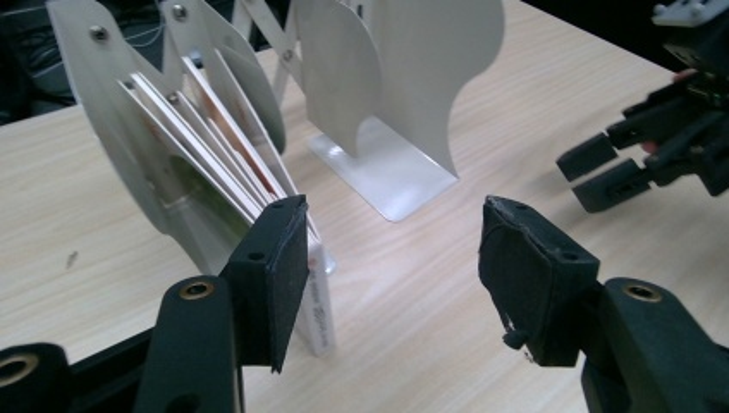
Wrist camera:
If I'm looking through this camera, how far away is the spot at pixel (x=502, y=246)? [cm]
9.2
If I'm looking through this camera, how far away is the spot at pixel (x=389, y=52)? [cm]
34.5
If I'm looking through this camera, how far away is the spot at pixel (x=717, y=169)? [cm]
21.6
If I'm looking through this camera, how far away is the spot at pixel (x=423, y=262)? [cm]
29.7
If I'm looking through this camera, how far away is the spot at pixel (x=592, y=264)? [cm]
7.0
